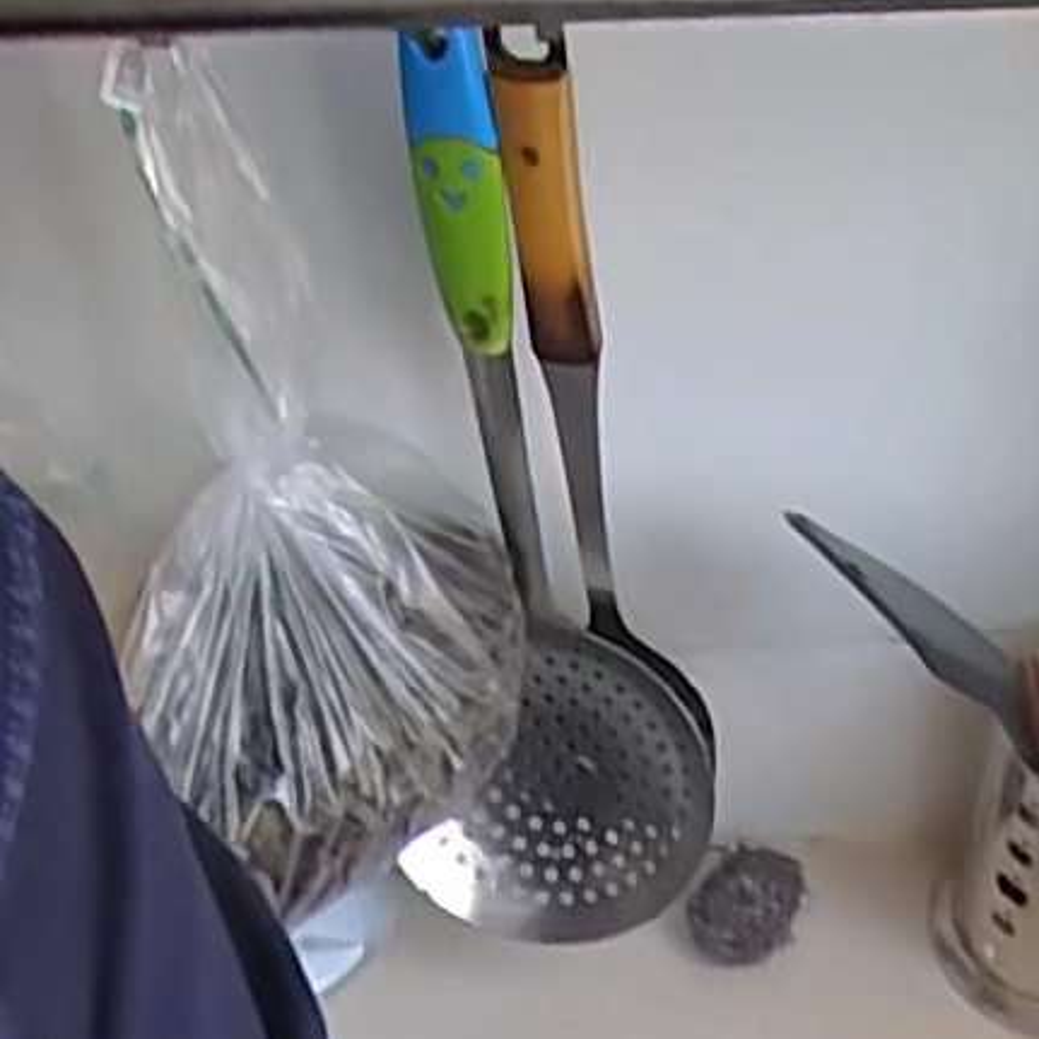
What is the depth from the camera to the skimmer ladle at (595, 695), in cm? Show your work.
Edges: (561, 34), (561, 944)
Actual span across the line of sight ≈ 34.1 cm
Span in the image = 944 − 34 = 910 px
Focal length ≈ 1430 px
Distance from the camera = focal length × actual span / span in the image = 1430 × 34.1 / 910 = 53.6 cm
